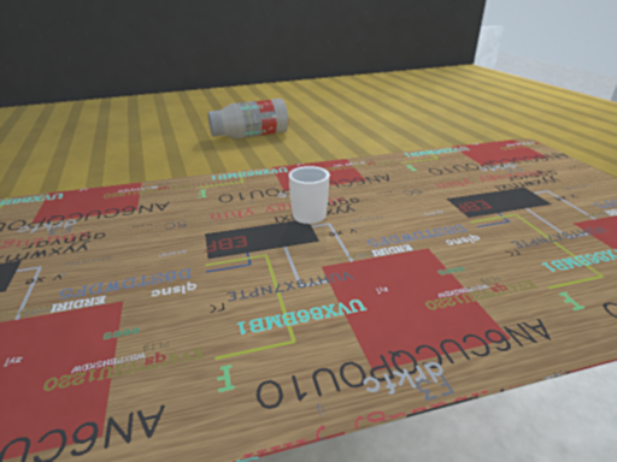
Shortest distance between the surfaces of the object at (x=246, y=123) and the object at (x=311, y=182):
18 centimetres
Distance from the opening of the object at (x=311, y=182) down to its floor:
3 centimetres
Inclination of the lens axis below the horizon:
32 deg
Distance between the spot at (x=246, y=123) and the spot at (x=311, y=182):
21 centimetres
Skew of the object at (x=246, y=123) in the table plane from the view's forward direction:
69 deg
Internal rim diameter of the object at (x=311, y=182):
3 centimetres
